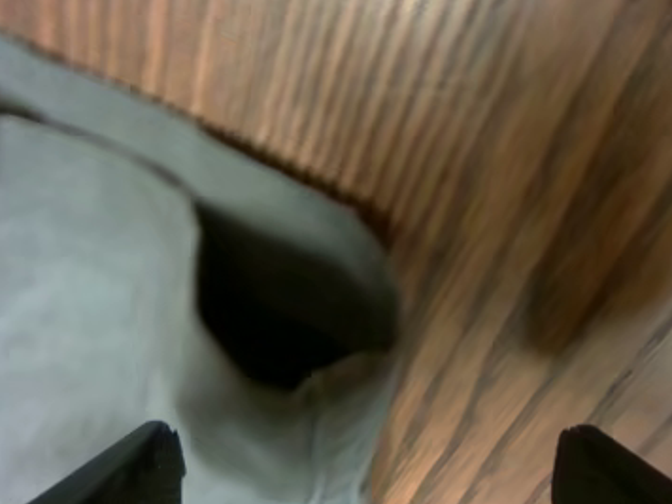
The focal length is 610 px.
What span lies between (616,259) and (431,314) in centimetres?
3.4

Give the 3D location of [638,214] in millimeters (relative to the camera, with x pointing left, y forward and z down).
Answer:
(-45, 89, -6)

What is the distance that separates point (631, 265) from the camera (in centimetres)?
9.3

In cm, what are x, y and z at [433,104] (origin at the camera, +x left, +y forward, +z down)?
(-1.5, 9.3, -2.3)

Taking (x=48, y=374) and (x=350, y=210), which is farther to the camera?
(x=48, y=374)

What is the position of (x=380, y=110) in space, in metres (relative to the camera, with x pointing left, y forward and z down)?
(-0.007, 0.097, -0.023)

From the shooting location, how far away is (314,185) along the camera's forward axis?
109 millimetres

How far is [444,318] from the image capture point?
0.370 ft

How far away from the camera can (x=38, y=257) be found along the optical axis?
14.3 centimetres

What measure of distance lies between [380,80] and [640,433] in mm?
78

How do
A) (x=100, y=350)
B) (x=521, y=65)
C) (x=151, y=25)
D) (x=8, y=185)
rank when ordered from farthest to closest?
(x=100, y=350)
(x=8, y=185)
(x=151, y=25)
(x=521, y=65)

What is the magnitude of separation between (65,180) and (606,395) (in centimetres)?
11.3

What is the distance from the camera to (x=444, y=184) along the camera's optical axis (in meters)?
0.099

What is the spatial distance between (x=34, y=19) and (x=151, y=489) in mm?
86

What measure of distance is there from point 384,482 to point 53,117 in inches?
4.20

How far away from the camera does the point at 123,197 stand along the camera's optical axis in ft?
0.404

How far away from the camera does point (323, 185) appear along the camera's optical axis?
0.355ft

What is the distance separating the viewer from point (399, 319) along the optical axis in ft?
0.381

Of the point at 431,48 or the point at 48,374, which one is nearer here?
the point at 431,48

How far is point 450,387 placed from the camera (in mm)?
121

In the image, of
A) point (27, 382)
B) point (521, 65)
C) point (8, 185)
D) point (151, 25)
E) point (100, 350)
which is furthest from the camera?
point (27, 382)

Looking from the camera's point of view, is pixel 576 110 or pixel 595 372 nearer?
pixel 576 110
